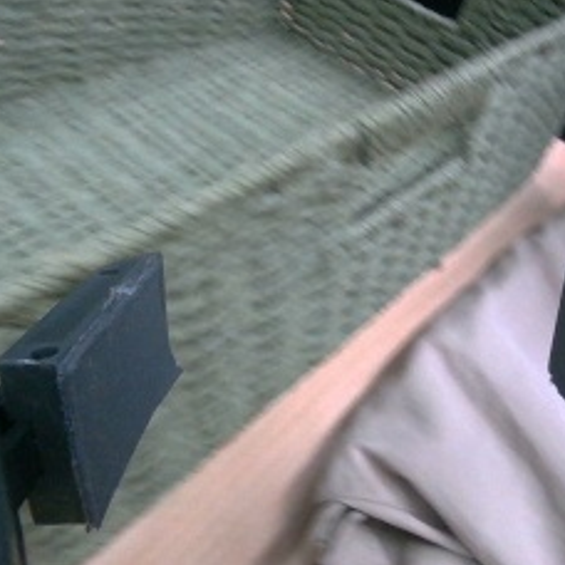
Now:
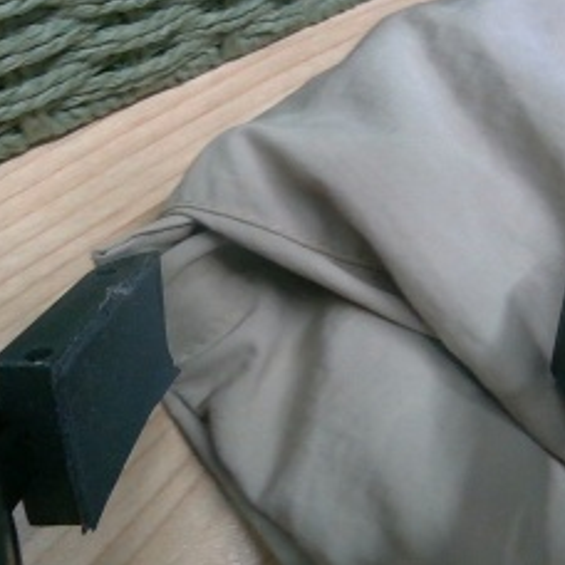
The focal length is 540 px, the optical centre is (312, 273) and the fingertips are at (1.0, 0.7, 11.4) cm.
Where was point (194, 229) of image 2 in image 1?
[346, 510]
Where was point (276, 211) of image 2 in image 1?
[381, 491]
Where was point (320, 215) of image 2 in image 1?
[404, 491]
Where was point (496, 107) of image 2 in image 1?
[490, 402]
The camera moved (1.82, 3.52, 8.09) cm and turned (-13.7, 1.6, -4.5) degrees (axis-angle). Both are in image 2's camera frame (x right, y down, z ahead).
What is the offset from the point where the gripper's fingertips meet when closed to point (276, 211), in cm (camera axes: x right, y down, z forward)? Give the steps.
Match in image 1: (381, 491)
Lens distortion: small
Corrected for the turn = (381, 491) rotated by (13.7, -1.6, 4.5) degrees = (350, 355)
Parallax in y = 355 - 211 = 144 px
Pixels from centre = 355 - 273 = 82 px
Depth = (focal length * move down - pixels from centre * move ahead) / parallax = (540 * 3.52 - 82 * 8.09) / 144 = (1900.8 - 663.38) / 144 = 1237.42 / 144 = 8.6 cm
Right of the camera = (x - centre x) * depth / focal length = (276 - 312) * 8.6 / 540 = -0.6 cm
Down from the camera = (y - centre y) * depth / focal length = (211 - 273) * 8.6 / 540 = -1.0 cm
Offset = (right, down, depth) - fingertips = (-0.6, -1.0, 8.6) - (1.0, 0.7, 11.4) = (-1.6, -1.7, -2.8) cm
Is that point where the fingertips would close? no
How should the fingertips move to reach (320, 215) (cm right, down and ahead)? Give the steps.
Match in image 1: (404, 491)
Lens distortion: small
Corrected for the turn = (404, 491) rotated by (13.7, -1.6, 4.5) degrees = (372, 357)
Parallax in y = 357 - 215 = 142 px
Pixels from centre = 357 - 273 = 84 px
Depth = (focal length * move down - pixels from centre * move ahead) / parallax = (540 * 3.52 - 84 * 8.09) / 142 = (1900.8 - 679.56) / 142 = 1221.24 / 142 = 8.6 cm
Right of the camera = (x - centre x) * depth / focal length = (320 - 312) * 8.6 / 540 = 0.1 cm
Down from the camera = (y - centre y) * depth / focal length = (215 - 273) * 8.6 / 540 = -0.9 cm
Offset = (right, down, depth) - fingertips = (0.1, -0.9, 8.6) - (1.0, 0.7, 11.4) = (-0.9, -1.6, -2.8) cm
Is that point where the fingertips would close? no
